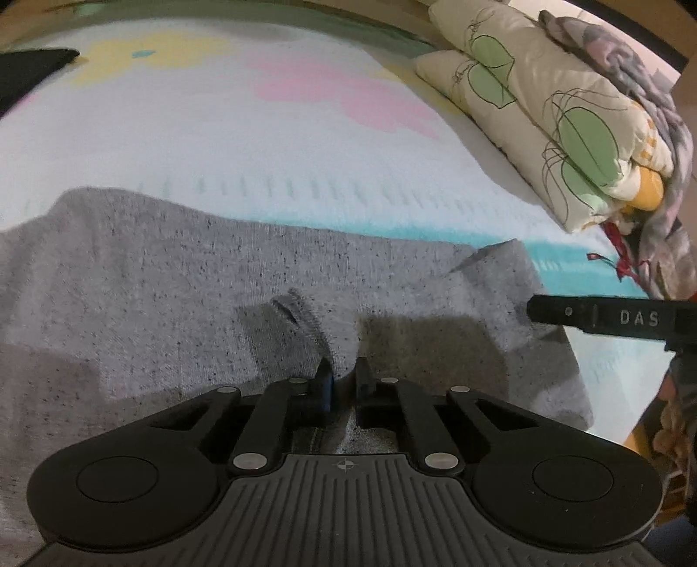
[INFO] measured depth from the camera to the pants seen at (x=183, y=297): 167 millimetres
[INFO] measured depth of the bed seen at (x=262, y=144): 282 millimetres
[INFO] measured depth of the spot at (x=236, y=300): 173 millimetres
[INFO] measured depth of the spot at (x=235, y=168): 253 millimetres
